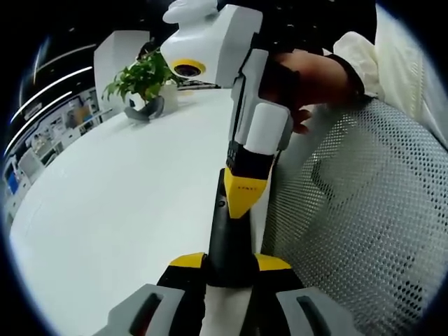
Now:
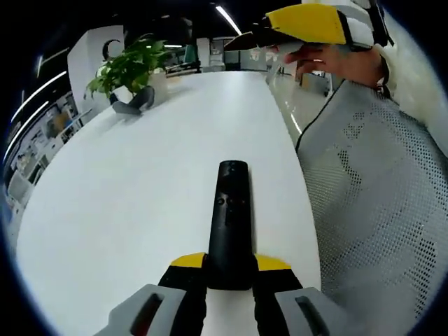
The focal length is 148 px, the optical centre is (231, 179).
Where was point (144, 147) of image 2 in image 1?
[141, 150]
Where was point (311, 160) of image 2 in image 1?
[288, 175]
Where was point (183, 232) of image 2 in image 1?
[144, 223]
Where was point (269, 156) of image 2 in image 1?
hidden
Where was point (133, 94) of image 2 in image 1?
[145, 102]
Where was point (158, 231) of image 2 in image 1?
[127, 218]
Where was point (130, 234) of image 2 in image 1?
[108, 217]
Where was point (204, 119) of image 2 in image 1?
[199, 131]
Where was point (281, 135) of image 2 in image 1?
hidden
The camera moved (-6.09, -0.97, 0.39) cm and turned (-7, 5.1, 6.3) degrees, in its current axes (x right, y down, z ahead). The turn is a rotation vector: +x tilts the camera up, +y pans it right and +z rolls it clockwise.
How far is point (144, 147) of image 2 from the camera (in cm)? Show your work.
In image 1: (141, 150)
Lens distortion: too large to triangulate
Depth ≈ 25.4 cm
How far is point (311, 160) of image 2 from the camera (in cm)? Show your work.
In image 1: (288, 175)
Lens distortion: too large to triangulate
Depth ≈ 20.6 cm
